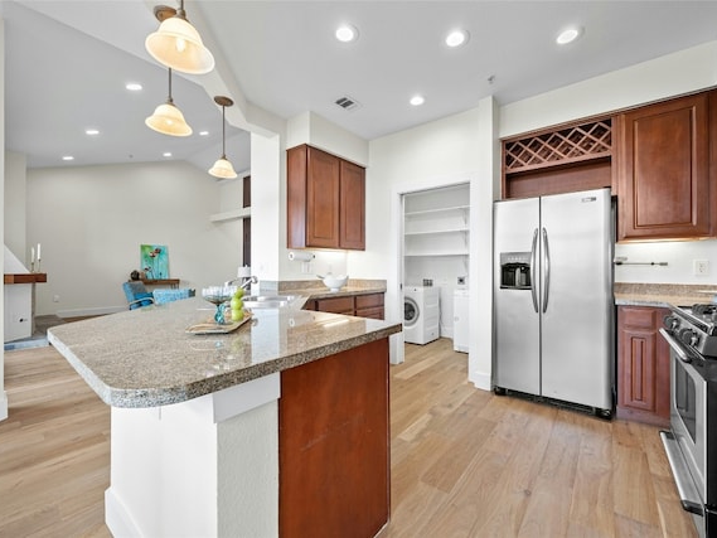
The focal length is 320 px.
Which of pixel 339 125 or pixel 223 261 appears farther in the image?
pixel 223 261

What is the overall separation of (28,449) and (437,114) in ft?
14.0

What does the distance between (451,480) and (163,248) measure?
8.08m

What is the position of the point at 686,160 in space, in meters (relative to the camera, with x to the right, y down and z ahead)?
(2.44, -0.81, 2.33)

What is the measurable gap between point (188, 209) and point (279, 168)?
5592 millimetres

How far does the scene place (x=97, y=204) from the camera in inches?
282

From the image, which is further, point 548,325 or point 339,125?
point 339,125

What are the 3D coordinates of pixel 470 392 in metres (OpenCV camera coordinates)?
(1.04, 1.14, 2.95)

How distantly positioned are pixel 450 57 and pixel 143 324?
2742 millimetres

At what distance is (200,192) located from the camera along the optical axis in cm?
820

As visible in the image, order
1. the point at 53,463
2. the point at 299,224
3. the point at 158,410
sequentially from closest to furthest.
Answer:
1. the point at 158,410
2. the point at 53,463
3. the point at 299,224

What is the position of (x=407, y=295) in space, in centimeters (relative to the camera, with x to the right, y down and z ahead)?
(72, 38, 467)

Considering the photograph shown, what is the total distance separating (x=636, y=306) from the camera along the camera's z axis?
7.54ft

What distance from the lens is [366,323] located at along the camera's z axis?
4.57 ft

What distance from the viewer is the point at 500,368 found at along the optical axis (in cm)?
287

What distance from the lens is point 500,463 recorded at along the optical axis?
189cm

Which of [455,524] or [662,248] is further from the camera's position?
[662,248]

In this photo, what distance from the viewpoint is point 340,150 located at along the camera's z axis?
12.4 feet

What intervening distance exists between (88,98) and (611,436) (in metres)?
6.36

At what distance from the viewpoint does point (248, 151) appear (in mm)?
6242

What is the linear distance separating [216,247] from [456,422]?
25.4ft

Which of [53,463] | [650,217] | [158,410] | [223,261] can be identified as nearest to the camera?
[158,410]

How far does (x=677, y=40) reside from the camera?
7.42 feet
